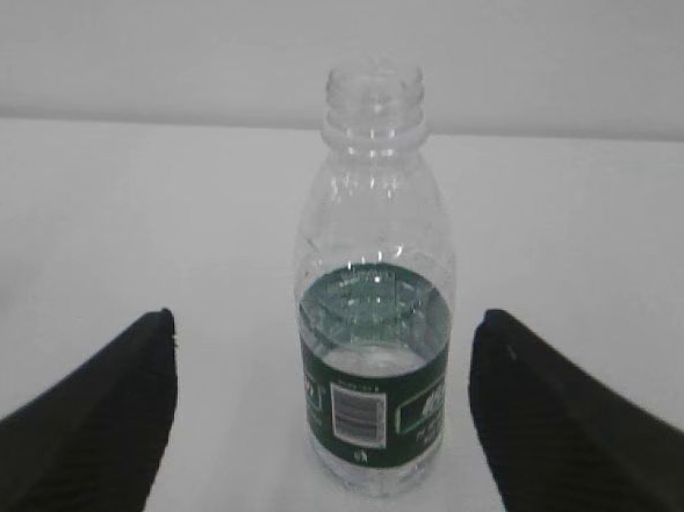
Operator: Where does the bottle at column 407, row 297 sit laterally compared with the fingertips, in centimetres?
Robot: Right 3.1 centimetres
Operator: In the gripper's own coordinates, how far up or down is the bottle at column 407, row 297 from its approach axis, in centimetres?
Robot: Down 3.6 centimetres
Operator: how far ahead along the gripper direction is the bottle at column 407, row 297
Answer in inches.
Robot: 2.7 inches
